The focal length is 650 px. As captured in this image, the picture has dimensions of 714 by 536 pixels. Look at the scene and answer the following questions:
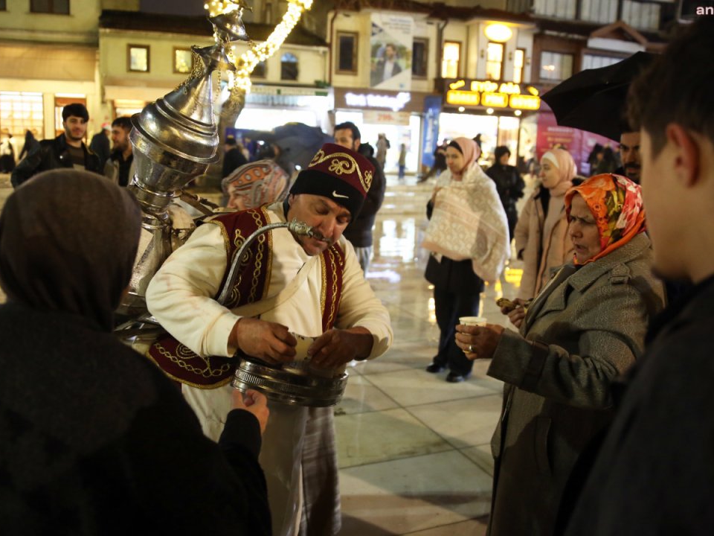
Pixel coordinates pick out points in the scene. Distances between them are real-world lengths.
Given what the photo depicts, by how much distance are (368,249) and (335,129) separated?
1.23 metres

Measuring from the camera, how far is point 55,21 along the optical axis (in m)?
23.6

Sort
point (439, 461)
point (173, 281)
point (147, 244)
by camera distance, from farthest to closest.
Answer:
point (439, 461) > point (147, 244) > point (173, 281)

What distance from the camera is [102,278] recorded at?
3.77 ft

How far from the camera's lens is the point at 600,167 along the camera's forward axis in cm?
1345

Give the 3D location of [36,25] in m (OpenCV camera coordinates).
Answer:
(-11.90, -8.99, 23.31)

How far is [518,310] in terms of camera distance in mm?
2681

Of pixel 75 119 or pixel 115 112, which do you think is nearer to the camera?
pixel 75 119

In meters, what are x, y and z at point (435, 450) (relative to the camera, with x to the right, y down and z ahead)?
(0.49, 1.14, 4.12)

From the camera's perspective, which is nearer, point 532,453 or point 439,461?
point 532,453

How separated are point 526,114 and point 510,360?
3100 cm

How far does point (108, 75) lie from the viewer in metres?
23.3

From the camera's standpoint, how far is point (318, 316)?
2.29 meters

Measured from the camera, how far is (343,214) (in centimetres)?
220

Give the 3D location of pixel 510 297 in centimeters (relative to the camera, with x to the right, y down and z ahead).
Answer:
(197, 38, 853)

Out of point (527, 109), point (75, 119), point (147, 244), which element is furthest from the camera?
point (527, 109)

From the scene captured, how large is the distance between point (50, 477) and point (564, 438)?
1.65 m

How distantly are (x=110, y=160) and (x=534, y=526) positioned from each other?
439 centimetres

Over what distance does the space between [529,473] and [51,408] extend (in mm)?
1673

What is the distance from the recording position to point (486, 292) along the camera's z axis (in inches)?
342

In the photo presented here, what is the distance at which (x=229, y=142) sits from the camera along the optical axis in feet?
35.2

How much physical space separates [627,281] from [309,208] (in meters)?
1.05

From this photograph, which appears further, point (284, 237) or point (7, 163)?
point (7, 163)
